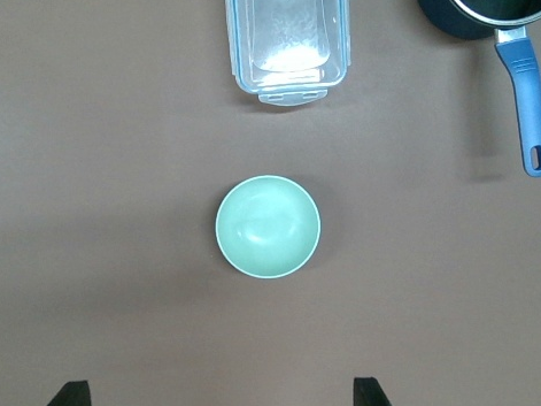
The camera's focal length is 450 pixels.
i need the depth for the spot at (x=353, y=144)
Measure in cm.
61 cm
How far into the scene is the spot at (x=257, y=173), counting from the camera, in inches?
24 in
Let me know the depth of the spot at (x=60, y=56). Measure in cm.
58 cm
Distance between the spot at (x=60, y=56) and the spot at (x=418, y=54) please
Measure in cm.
47 cm
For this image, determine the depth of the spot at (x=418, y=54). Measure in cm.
60 cm
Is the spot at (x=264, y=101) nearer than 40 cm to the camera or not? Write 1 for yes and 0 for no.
0
